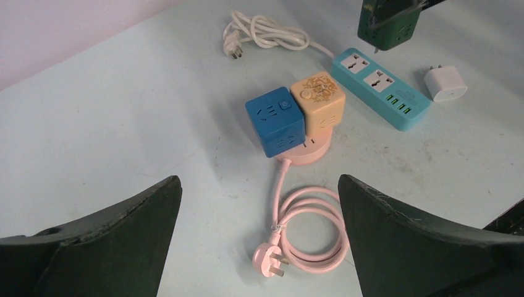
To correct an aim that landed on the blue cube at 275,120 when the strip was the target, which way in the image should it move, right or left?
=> right
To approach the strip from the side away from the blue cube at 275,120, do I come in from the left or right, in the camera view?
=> right
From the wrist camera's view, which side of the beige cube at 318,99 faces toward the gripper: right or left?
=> left
